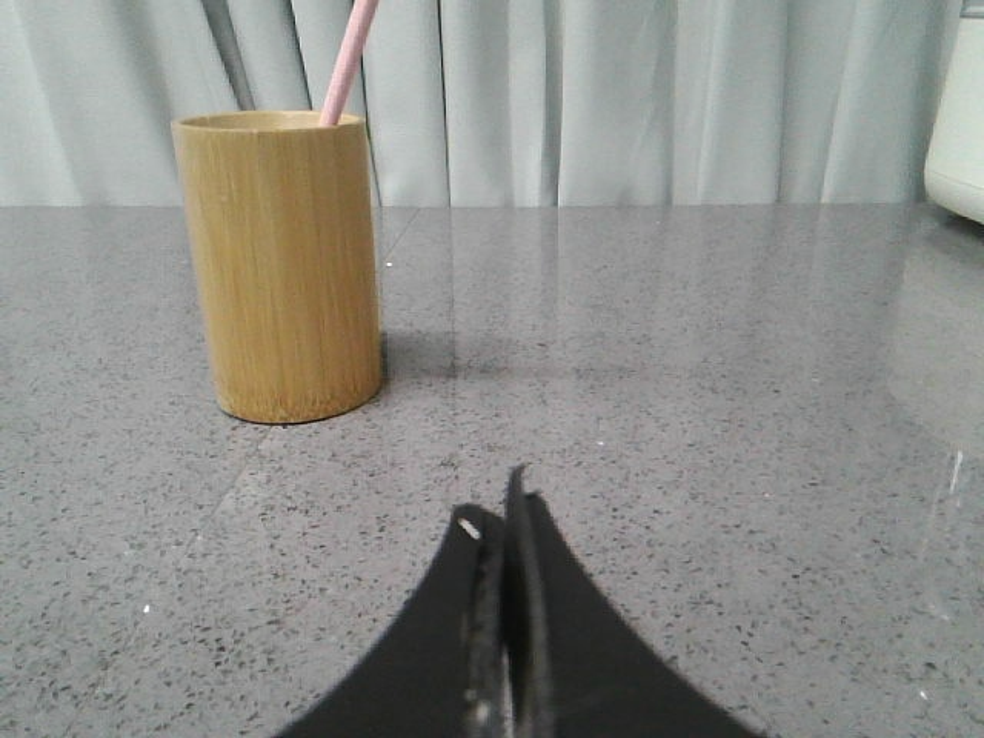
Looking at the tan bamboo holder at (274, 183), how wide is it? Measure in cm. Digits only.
7.6

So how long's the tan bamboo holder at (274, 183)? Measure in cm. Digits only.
15.0

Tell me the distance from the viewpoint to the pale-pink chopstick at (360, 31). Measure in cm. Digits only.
29.4

